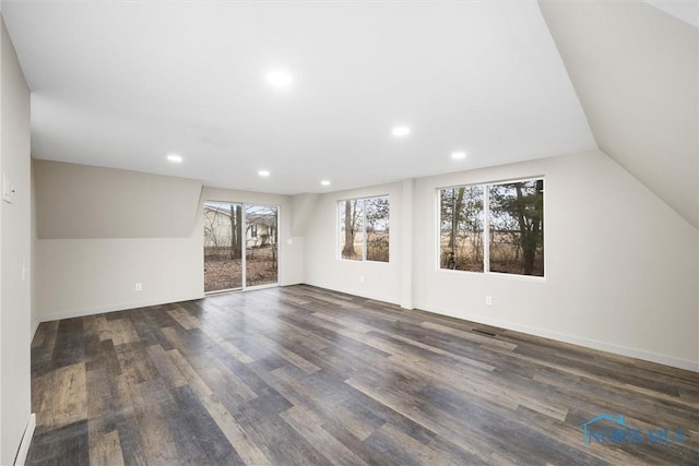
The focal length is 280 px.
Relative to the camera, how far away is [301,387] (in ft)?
7.98

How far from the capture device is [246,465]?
1.62 meters

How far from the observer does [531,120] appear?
2381 millimetres

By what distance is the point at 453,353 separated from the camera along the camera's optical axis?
3.13 meters

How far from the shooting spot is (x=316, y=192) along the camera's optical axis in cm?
666

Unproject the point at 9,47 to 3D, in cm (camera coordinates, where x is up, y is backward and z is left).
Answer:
(94, -142, 172)

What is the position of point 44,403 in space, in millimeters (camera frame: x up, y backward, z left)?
(-1331, -2205, 2384)

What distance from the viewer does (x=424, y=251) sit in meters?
4.83

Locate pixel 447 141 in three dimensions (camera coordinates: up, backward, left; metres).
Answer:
(0.96, -2.96, -1.02)

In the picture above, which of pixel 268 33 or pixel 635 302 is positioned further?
pixel 635 302

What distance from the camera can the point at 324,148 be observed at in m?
3.24

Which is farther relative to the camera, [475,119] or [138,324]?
[138,324]

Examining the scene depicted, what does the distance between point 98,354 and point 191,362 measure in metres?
1.17

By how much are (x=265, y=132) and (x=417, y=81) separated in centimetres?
155

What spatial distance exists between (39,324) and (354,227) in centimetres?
527

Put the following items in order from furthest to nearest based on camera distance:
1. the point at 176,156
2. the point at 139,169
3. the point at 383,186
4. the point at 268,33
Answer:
the point at 383,186, the point at 139,169, the point at 176,156, the point at 268,33

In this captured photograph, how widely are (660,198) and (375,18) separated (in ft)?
11.2

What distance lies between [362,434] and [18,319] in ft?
7.07

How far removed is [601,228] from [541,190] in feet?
2.61

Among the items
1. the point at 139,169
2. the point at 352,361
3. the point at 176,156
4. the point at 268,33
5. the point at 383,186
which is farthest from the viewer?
the point at 383,186

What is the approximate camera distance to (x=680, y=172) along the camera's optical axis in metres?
1.93

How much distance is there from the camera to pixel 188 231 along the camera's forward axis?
5453 mm

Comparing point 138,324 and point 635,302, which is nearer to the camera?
point 635,302
